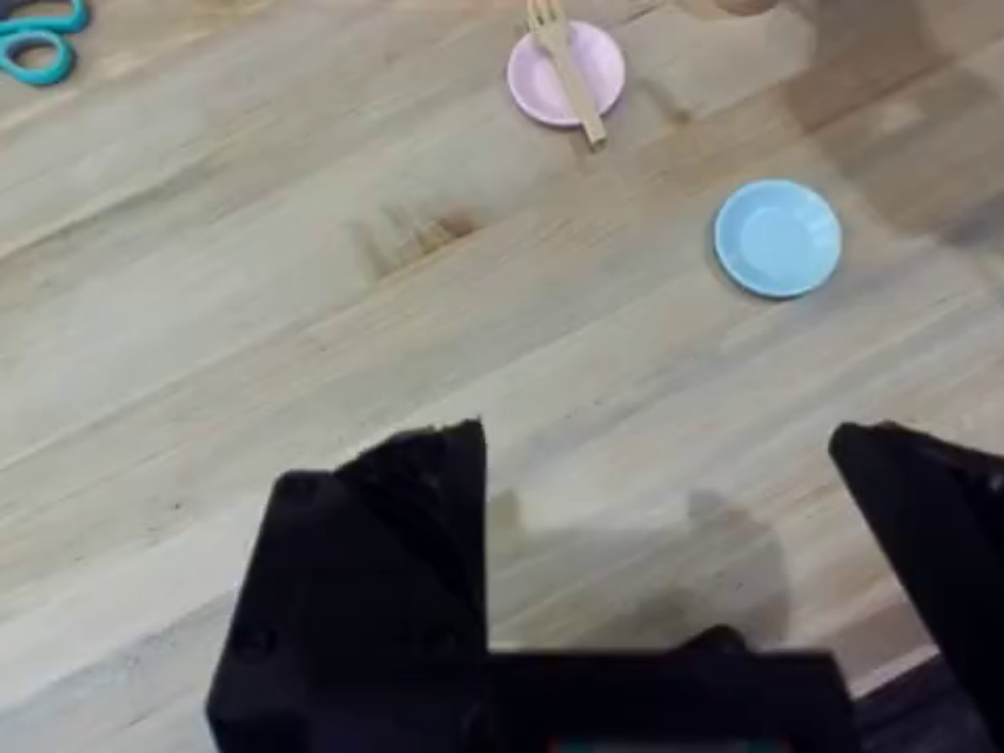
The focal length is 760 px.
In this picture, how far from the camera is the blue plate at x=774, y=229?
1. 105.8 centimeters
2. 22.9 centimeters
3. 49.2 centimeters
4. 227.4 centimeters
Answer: 3. 49.2 centimeters
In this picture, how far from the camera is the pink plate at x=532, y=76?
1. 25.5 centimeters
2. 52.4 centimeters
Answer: 2. 52.4 centimeters
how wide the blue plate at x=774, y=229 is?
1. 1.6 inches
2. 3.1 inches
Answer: 2. 3.1 inches
